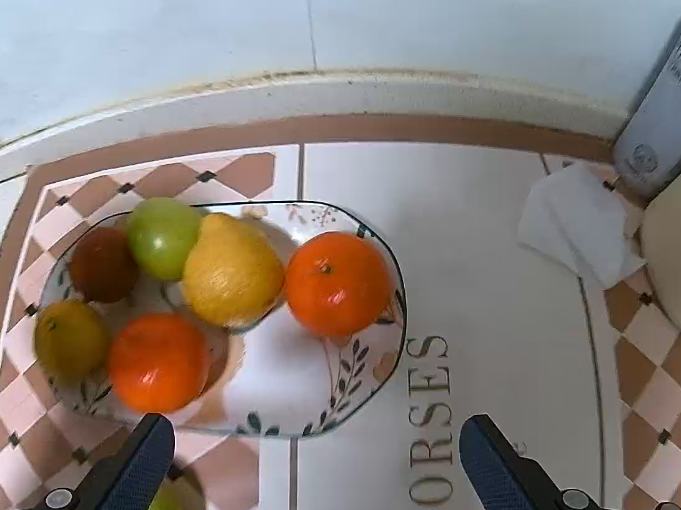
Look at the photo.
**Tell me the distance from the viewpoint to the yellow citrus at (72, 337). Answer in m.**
0.216

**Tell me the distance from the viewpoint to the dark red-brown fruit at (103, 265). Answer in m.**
0.234

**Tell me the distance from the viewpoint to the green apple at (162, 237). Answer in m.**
0.233

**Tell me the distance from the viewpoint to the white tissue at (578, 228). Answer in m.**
0.263

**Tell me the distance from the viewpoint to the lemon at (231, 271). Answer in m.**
0.213

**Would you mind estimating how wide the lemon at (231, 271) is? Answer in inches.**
2.3

